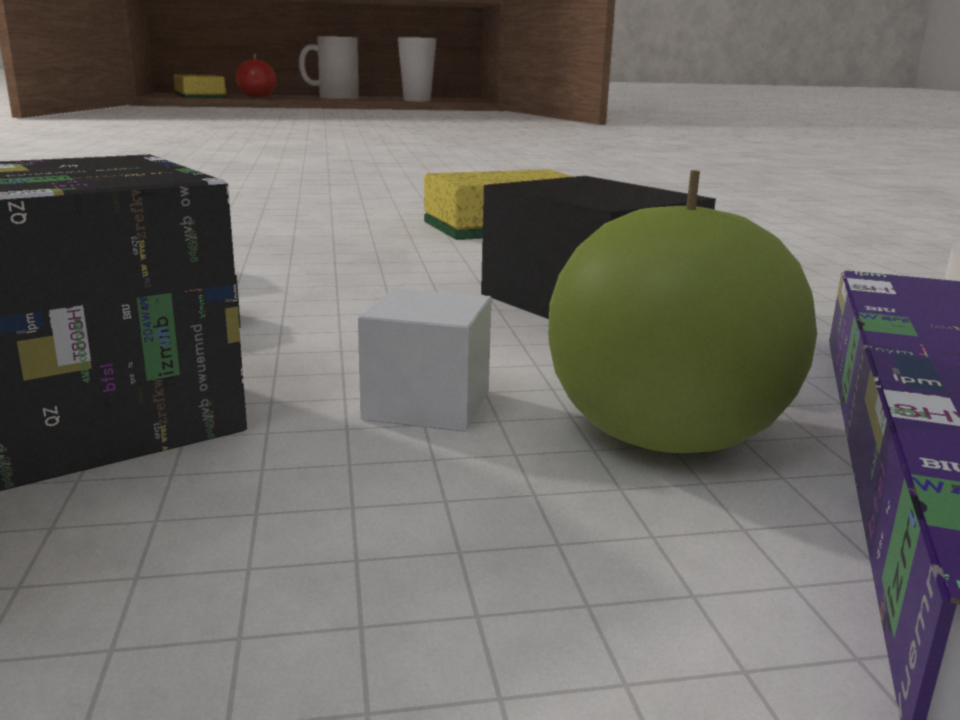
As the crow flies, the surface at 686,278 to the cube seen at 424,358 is 7.9 centimetres.
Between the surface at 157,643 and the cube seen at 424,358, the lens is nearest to the surface at 157,643.
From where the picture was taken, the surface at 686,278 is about 20.2 centimetres away.
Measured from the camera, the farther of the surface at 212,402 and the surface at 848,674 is the surface at 212,402.
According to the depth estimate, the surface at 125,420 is 22.1 centimetres from the camera.
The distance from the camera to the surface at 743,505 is 21.1 centimetres.
